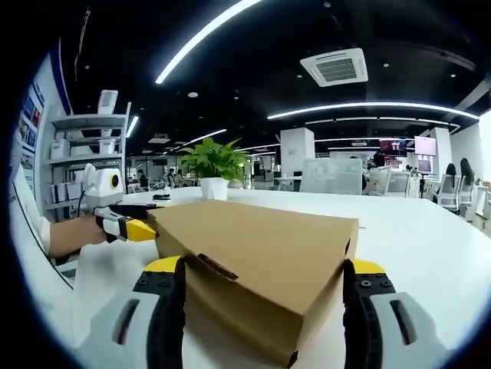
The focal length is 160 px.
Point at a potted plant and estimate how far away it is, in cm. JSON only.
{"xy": [213, 161], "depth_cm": 75.6}
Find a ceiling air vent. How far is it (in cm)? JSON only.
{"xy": [341, 67], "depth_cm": 166.3}
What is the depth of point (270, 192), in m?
1.130
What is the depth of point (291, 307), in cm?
5.8
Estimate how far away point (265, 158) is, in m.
5.514
